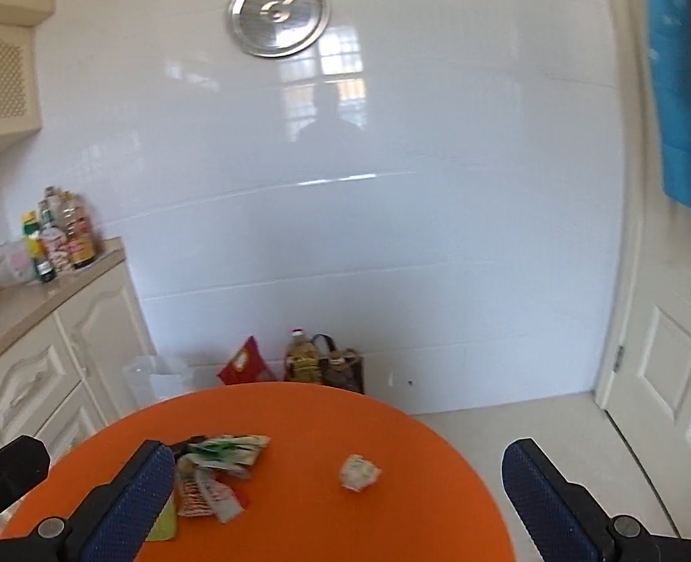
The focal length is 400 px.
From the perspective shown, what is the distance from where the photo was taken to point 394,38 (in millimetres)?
949

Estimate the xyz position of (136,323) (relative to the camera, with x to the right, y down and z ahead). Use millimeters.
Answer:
(-715, 130, 1221)

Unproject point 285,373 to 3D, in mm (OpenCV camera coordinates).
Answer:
(-191, 293, 1232)

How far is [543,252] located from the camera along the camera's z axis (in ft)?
3.761

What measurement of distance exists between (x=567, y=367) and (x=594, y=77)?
1.031 m

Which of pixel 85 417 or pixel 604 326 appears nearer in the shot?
pixel 85 417

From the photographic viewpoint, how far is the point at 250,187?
3.642ft

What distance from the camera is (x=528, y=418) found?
1.273 meters

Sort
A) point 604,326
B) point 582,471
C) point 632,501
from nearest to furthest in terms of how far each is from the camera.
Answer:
point 632,501 → point 582,471 → point 604,326

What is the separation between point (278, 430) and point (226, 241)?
0.840 metres

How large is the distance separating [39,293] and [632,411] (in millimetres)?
1909

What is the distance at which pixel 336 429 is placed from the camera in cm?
42.8

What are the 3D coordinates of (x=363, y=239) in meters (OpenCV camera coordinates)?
(0.052, -0.121, 1.158)

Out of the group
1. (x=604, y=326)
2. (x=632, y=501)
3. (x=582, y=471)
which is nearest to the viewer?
(x=632, y=501)

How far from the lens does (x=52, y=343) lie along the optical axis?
807mm

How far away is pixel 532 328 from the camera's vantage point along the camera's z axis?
124.5 centimetres

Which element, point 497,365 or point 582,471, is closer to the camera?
point 582,471

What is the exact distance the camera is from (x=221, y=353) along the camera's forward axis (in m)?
1.313

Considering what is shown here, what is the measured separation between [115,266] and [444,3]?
127.8 centimetres

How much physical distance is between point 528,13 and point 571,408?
4.479 ft

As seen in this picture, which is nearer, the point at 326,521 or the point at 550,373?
the point at 326,521

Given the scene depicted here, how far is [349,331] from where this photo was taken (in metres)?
1.266

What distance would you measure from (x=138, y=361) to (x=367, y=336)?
2.457 ft
